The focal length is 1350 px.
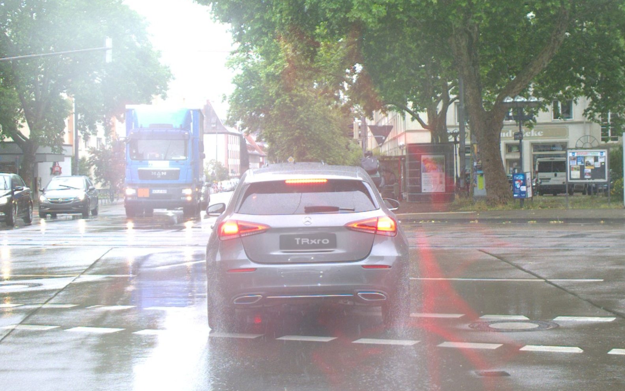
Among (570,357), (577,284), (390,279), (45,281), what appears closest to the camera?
(570,357)

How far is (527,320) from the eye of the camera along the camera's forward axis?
1226cm

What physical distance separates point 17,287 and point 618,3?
1353 inches

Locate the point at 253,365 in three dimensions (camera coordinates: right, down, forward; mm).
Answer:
(-484, 1390, 11131)

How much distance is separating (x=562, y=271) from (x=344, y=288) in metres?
7.19

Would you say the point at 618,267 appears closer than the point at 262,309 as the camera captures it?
No

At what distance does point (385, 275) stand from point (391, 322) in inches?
15.2

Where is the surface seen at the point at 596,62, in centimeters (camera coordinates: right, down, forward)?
(1128, -524, 5398)

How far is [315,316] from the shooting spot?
11.0 m

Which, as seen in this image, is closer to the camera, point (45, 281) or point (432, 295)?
point (432, 295)

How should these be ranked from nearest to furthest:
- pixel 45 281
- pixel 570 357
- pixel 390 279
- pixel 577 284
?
pixel 570 357 → pixel 390 279 → pixel 577 284 → pixel 45 281

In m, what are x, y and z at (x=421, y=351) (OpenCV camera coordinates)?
(0.88, 1.26, 11.03)

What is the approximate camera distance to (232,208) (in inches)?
437

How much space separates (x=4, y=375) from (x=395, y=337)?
10.4ft

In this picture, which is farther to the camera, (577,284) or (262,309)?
(577,284)

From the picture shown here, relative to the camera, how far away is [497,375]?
950 cm

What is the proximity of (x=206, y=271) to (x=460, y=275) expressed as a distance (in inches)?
81.8

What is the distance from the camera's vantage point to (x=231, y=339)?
1115 centimetres

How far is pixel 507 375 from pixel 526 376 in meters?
0.14

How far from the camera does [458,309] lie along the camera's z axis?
10.9 m

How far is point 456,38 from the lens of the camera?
177 ft

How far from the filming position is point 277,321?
434 inches

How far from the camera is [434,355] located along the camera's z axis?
421 inches
